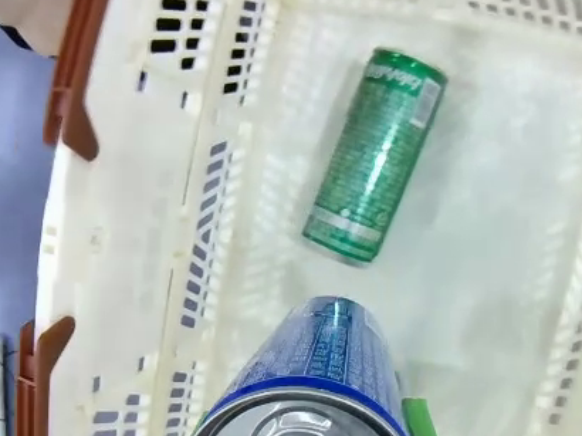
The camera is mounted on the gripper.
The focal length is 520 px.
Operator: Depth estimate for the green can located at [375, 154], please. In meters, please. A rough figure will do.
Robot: about 0.29 m
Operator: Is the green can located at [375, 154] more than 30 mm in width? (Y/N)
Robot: Y
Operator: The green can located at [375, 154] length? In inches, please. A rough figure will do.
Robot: about 5 in
